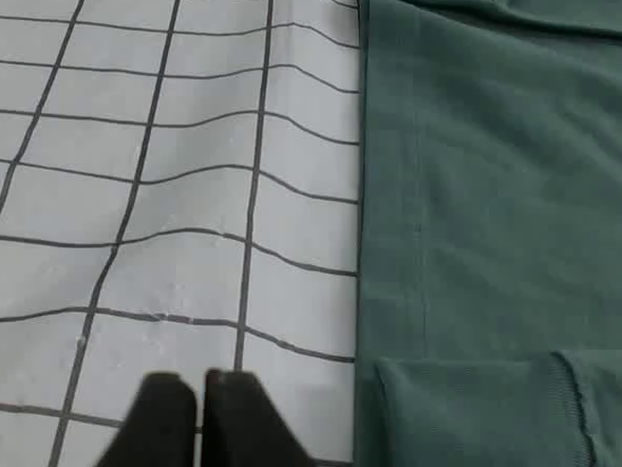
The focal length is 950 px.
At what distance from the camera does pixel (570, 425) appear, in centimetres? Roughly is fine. 28 cm.
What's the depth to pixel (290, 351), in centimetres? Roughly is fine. 30 cm.
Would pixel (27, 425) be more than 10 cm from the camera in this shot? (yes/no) Yes.
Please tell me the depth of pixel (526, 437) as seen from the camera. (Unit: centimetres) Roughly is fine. 28 cm.
